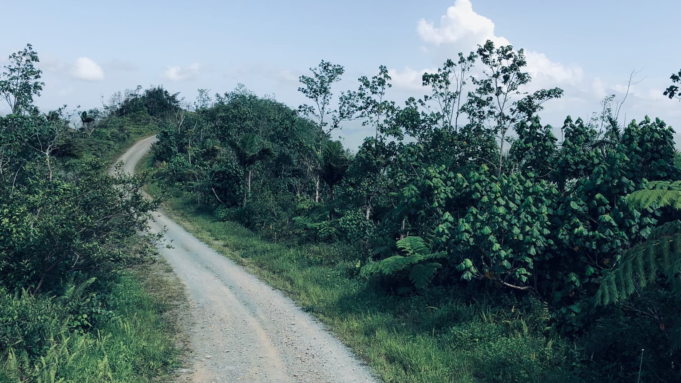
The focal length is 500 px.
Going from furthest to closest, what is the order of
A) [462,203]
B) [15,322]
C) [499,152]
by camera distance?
[499,152]
[462,203]
[15,322]

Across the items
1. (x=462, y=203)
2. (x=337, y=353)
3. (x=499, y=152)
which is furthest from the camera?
(x=499, y=152)

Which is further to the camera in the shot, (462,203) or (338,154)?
(338,154)

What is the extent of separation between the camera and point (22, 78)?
22908 mm

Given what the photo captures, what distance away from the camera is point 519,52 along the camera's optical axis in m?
13.0

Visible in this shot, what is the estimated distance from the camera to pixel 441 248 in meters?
10.8

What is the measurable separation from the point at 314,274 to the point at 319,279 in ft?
1.83

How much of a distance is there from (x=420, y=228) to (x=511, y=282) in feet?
13.3

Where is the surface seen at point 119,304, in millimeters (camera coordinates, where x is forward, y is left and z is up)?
(10600, 4726, -2425)

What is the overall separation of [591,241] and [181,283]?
10.2m

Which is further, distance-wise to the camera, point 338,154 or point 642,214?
point 338,154

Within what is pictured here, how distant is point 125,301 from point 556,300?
8.76m

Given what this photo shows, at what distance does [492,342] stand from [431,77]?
366 inches

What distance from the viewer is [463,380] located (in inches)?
276

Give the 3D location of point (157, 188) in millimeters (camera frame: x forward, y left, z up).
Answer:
(33602, 12342, 176)

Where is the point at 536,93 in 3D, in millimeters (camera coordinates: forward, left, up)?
(13055, -5137, 2562)

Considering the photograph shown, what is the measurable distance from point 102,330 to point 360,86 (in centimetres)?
1283

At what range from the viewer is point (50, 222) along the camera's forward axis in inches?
340

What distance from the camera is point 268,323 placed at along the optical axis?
33.8ft

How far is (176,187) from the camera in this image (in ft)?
109

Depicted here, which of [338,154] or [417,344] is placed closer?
[417,344]

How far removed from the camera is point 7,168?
49.8 ft

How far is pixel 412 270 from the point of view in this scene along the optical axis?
35.2ft
